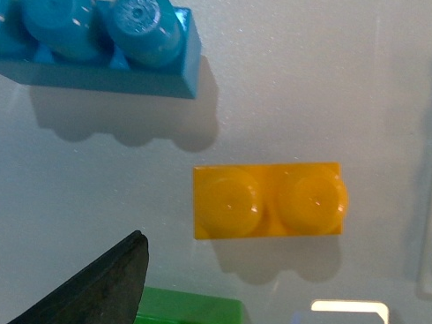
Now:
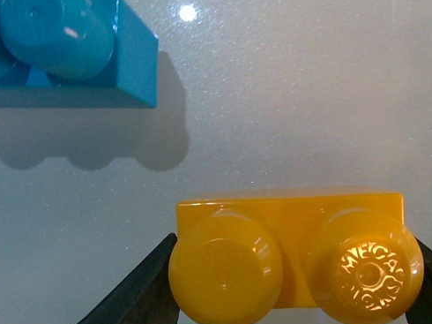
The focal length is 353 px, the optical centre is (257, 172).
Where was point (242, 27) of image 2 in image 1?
[268, 43]
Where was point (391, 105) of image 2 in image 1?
[381, 114]
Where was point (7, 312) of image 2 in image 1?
[45, 264]
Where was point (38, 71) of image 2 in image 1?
[120, 57]
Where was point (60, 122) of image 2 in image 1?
[109, 105]
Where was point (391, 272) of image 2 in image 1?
moved
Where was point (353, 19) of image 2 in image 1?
[356, 46]
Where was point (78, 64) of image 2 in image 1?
[158, 53]
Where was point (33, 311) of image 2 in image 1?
[68, 265]
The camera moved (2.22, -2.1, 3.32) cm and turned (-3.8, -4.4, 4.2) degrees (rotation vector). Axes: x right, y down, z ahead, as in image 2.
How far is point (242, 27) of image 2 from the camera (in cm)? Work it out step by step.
Match in image 1: (268, 43)
Lens distortion: small
With the camera's turn undone = (268, 43) rotated by (3.8, 4.4, -4.2) degrees = (285, 14)
Parallax in x = 285 − 242 = 43 px
Pixels from centre = 285 − 257 = 28 px
Depth = (focal length × move right − pixels from centre × move ahead) ÷ parallax = (353 × 2.22 − 28 × 3.32) ÷ 43 = (783.66 − 92.96) ÷ 43 = 690.7 ÷ 43 = 16.1 cm
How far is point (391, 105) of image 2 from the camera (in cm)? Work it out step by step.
Match in image 1: (381, 114)
Lens distortion: small
With the camera's turn undone = (381, 114) rotated by (3.8, 4.4, -4.2) degrees = (409, 77)
Parallax in y = 77 − 105 = -28 px
Pixels from centre = 77 − 172 = -95 px
Depth = (focal length × move down − pixels from centre × move ahead) ÷ parallax = (353 × (-2.1) − (-95) × 3.32) ÷ (-28) = (-741.3 − (-315.4)) ÷ (-28) = -425.9 ÷ (-28) = 15.2 cm
